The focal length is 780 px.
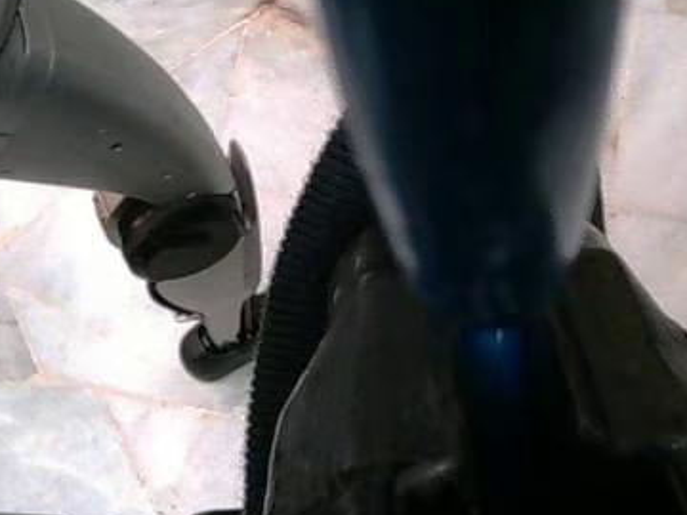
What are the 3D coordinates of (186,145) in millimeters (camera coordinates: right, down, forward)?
(-85, -61, 435)

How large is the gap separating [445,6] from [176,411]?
2.862 feet

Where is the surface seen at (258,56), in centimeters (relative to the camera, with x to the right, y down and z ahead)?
(-10.7, -26.0, 101.7)

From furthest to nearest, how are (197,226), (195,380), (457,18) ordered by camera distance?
(195,380), (197,226), (457,18)

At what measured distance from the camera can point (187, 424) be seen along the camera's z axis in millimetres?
884

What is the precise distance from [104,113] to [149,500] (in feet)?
1.946

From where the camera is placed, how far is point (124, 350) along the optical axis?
3.127ft

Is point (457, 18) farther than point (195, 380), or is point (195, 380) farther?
point (195, 380)

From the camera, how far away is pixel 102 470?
2.912 ft

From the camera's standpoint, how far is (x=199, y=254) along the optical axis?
0.506 metres

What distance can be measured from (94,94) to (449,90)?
1.042ft

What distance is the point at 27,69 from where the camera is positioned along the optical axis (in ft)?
1.090

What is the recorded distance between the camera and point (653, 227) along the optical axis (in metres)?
0.869

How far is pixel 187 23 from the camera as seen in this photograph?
3.539 feet

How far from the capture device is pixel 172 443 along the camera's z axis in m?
0.878

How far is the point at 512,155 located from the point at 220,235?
0.433m

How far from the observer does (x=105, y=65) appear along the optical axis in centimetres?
36.7

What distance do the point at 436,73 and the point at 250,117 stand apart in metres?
0.920

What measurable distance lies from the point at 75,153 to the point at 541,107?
338mm

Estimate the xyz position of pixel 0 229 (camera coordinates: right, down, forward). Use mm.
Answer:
(-461, -37, 1099)

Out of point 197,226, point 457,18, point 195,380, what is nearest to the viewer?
point 457,18

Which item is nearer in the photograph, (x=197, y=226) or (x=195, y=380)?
(x=197, y=226)
